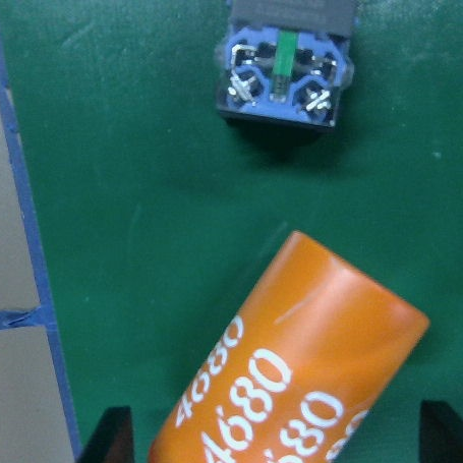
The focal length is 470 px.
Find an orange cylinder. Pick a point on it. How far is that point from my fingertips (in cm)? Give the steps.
Where the fingertips would meet: at (273, 414), depth ~ 16.0 cm
Orange cylinder: at (319, 338), depth ~ 11.5 cm
Forward = object depth - fingertip depth = 11.5 - 16.0 = -4.5 cm
Right of the fingertips ~ 0.8 cm
Down from the fingertips ~ -3.5 cm
Total distance = sqrt(forward**2 + right**2 + down**2) = sqrt((-4.5)**2 + 0.8**2 + (-3.5)**2) = 5.8 cm
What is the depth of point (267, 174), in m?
0.148
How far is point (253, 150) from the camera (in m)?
0.147
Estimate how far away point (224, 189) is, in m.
0.149
